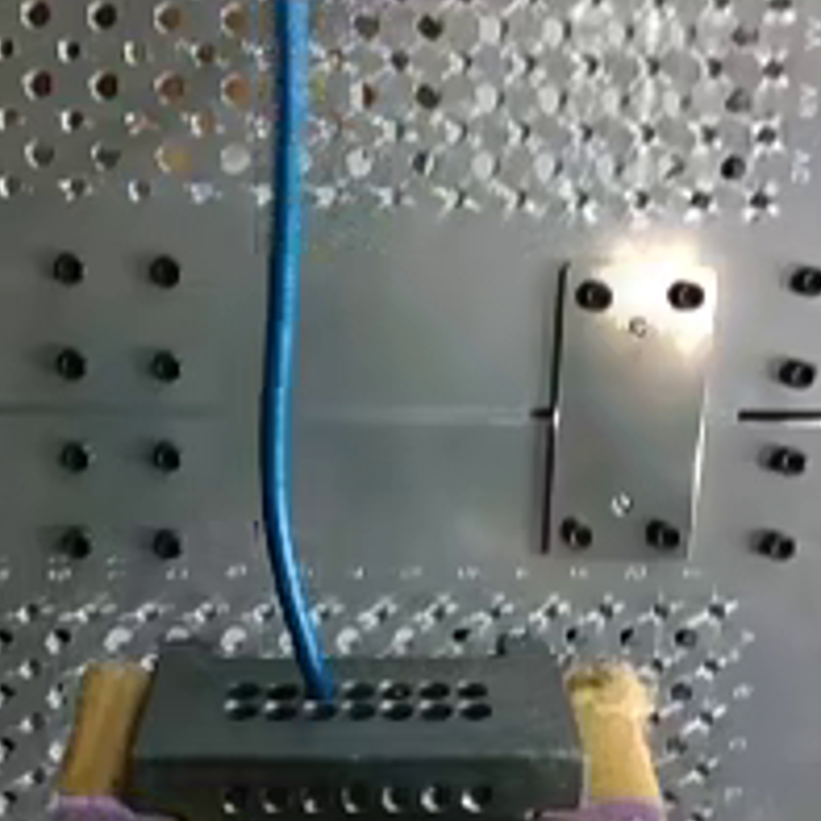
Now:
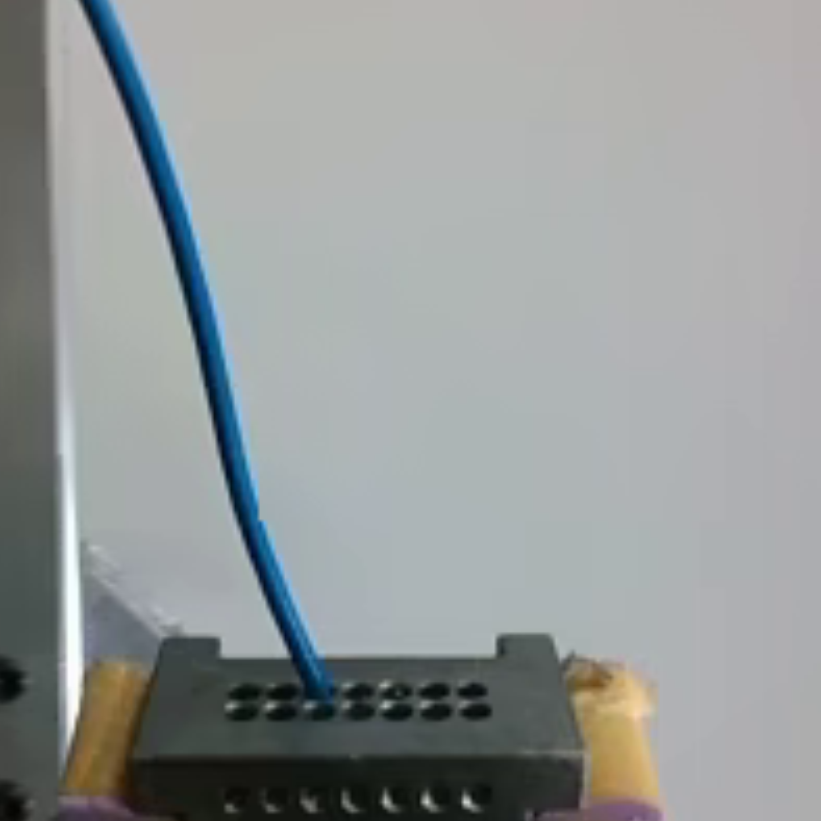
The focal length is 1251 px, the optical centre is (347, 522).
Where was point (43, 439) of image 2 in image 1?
out of view
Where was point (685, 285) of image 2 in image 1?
out of view
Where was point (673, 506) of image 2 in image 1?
out of view
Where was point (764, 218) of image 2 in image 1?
out of view
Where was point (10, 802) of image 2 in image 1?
out of view
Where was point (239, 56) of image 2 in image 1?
out of view
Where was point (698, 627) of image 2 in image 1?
out of view
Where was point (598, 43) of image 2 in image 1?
out of view
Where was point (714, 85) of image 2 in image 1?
out of view
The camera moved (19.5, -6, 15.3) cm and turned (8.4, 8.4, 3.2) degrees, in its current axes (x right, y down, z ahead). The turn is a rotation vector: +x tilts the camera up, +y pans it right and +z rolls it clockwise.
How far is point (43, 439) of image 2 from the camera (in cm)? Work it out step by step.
In image 1: out of view, so can't triangulate
Depth: about 29.2 cm
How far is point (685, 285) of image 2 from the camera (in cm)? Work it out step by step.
In image 1: out of view, so can't triangulate
Depth: about 36.6 cm
